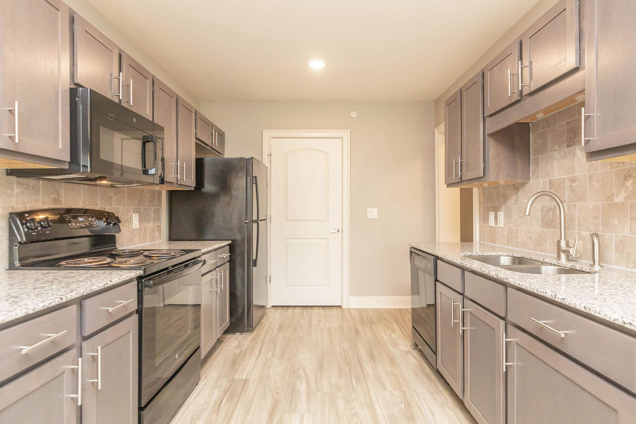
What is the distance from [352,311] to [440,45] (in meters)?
2.85

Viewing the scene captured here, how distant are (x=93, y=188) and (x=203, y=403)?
1.56 meters

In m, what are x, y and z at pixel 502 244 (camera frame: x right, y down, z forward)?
(1.48, 0.26, 2.59)

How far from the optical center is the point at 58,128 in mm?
1407

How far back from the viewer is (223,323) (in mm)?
2885

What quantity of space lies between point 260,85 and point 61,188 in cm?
218

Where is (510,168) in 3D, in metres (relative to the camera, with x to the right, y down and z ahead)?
(1.33, -0.30, 2.22)

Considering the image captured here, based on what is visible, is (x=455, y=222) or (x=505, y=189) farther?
(x=455, y=222)

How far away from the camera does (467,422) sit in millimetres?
1814

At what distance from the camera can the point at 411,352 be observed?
271cm

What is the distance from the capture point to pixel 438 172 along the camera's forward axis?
385 centimetres

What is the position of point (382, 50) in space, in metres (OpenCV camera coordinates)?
(0.54, -1.35, 2.70)

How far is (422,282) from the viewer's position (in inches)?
101

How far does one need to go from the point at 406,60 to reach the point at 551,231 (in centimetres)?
184

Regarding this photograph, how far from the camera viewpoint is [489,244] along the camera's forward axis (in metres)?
2.70

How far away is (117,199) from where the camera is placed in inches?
93.7

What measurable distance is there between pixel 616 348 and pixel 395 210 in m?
3.07

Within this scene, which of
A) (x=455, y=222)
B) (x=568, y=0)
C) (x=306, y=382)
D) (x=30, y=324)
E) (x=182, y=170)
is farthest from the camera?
(x=455, y=222)

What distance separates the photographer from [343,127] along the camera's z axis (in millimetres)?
3947

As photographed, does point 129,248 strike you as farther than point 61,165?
Yes

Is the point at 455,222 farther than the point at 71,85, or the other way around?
the point at 455,222

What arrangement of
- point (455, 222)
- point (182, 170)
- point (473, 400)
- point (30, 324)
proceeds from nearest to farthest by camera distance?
point (30, 324) < point (473, 400) < point (182, 170) < point (455, 222)

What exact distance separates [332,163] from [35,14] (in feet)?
9.72
